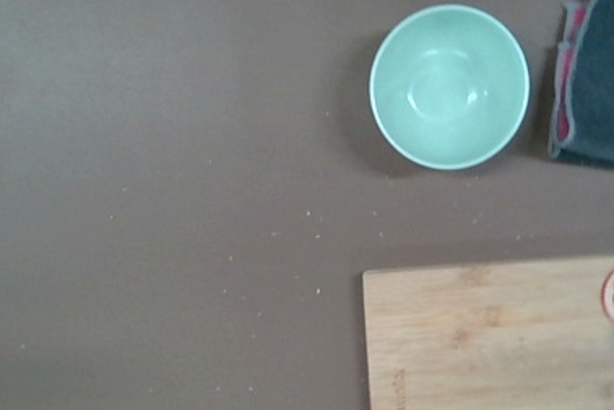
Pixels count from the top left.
**If the robot picked up the green bowl located at x=449, y=72, which way would it have to carry it in the image to reach the cutting board located at x=499, y=360, down or up?**
Down

**With an aperture of 200 mm, is the gripper too narrow for the green bowl located at x=449, y=72?**
No

